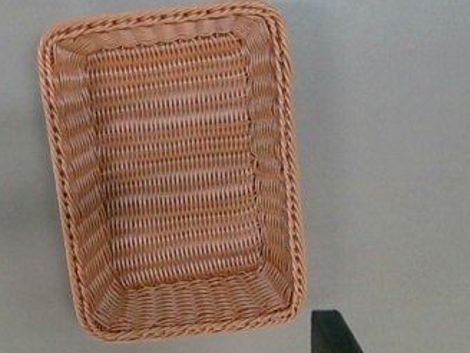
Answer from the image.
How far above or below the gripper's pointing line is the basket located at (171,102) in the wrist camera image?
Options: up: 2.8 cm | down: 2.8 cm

up: 2.8 cm

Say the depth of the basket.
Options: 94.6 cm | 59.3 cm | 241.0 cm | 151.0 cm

59.3 cm

